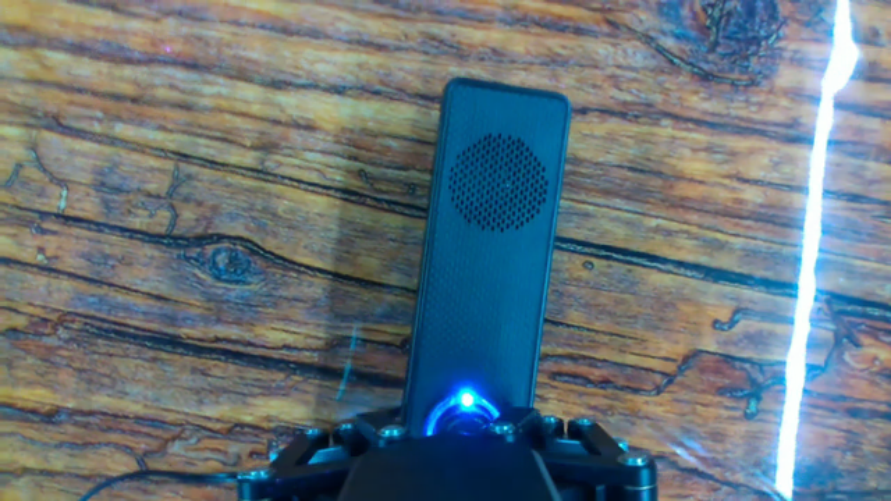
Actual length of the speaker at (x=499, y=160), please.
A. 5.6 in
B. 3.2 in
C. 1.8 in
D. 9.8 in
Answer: A.
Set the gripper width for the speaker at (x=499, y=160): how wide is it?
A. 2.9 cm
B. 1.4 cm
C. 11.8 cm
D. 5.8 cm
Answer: D.
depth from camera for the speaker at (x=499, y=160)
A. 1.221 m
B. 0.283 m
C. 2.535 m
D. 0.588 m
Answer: B.
